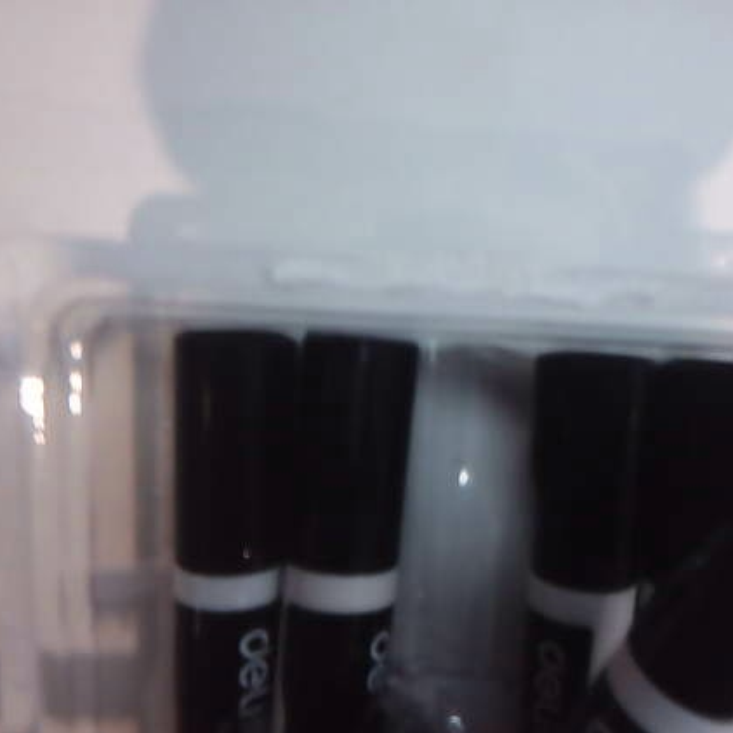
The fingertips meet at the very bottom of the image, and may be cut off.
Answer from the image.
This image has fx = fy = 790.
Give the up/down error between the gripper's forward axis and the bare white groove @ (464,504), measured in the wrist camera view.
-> up by 0.007 m
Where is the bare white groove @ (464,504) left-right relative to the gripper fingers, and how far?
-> right by 0.007 m
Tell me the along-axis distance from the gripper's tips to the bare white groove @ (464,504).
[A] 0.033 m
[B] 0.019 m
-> A
